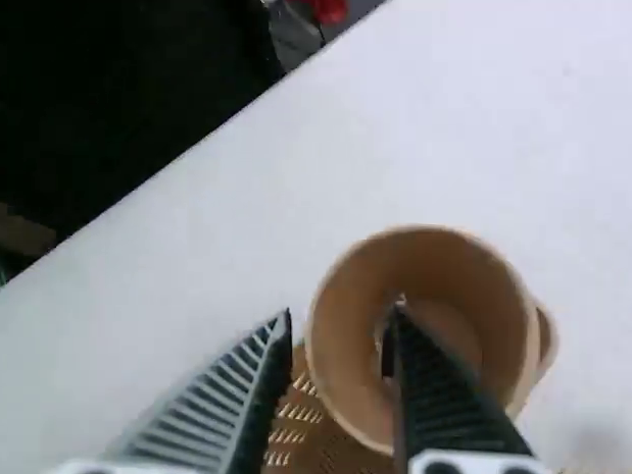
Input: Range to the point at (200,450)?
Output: approximately 8.5 centimeters
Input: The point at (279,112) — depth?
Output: approximately 39.1 centimeters
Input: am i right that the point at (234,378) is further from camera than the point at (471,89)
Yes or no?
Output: no
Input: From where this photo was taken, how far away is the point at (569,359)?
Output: approximately 30.3 centimeters
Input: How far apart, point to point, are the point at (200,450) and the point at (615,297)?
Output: approximately 31.4 centimeters
